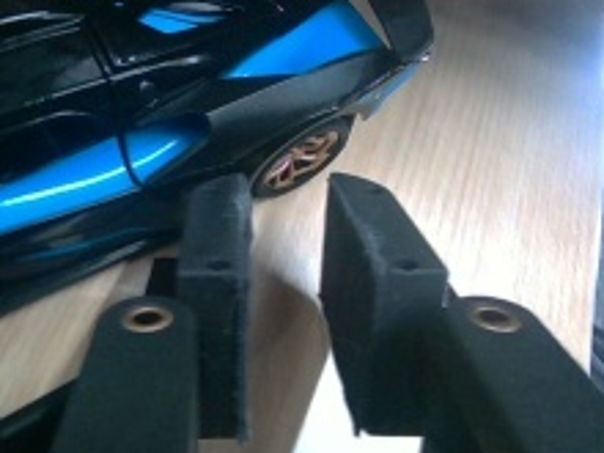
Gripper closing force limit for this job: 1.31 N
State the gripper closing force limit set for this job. 1.31 N
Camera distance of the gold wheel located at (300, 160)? Roughly 4 inches from the viewpoint.
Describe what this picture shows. A black and blue toy car sits on a light wood-grain surface, with the two dark jaws of a gripper in the foreground.
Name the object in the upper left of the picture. It is a black and blue toy car.
